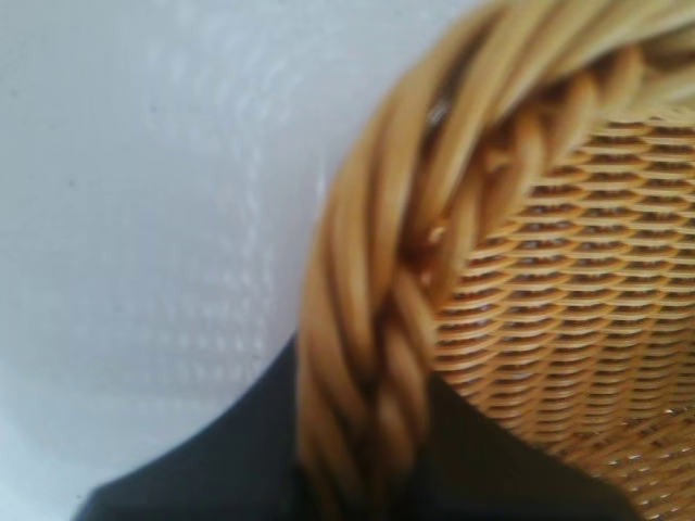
Q1. Which is at less depth: point <148, 154> or point <661, 270>?
A1. point <148, 154>

Q2. How far away does point <299, 105> sit from the point where this was shot, in m?
A2. 0.139 m

Q3. Would you say point <165, 275> sits under 0.068 m away from the camera?
A3. nope

Q4. Order point <287, 408> and point <329, 75> by distance to the camera: which is closest?
A4. point <287, 408>

Q5. How much distance lies between point <47, 496> and point <661, 270>, point to point, in m?
A5. 0.202 m

Q6. What's the distance to point <47, 496> from the camera position, in m?
A6. 0.160 m

